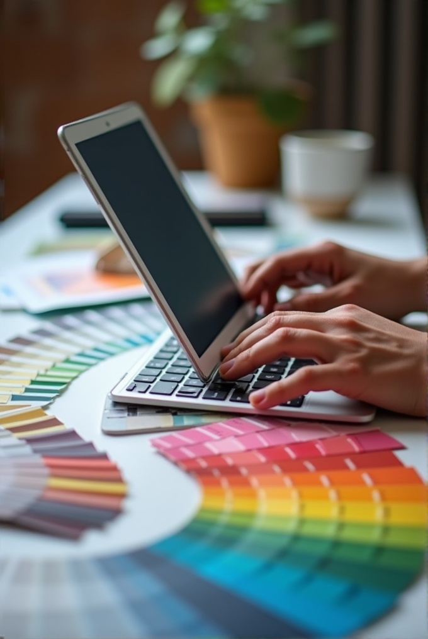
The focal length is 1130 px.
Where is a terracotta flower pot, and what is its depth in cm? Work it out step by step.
Location: (240, 139)
Edge pixels: (213, 97), (270, 185)
Size in pixels = √((270 − 213)² + (185 − 97)²) = 105 px
True size ≈ 12.7 cm
Depth = focal length × true size / size in pixels = 1130 × 12.7 / 105 = 136.7 cm
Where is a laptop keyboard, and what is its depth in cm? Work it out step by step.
Location: (217, 388)
Edge pixels: (135, 377), (315, 364)
Size in pixels = √((315 − 135)² + (377 − 364)²) = 180 px
True size ≈ 11.1 cm
Depth = focal length × true size / size in pixels = 1130 × 11.1 / 180 = 69.7 cm
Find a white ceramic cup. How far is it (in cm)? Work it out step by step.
Location: (325, 168)
Edge pixels: (284, 192), (374, 140)
Size in pixels = √((374 − 284)² + (192 − 140)²) = 104 px
True size ≈ 11.0 cm
Depth = focal length × true size / size in pixels = 1130 × 11.0 / 104 = 119.5 cm
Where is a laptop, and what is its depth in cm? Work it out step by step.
Location: (179, 276)
Edge pixels: (89, 117), (263, 414)
Size in pixels = √((263 − 89)² + (414 − 117)²) = 344 px
True size ≈ 22.0 cm
Depth = focal length × true size / size in pixels = 1130 × 22.0 / 344 = 72.3 cm
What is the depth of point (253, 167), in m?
1.38
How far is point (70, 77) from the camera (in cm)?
161.3
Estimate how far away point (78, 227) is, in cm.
116.6
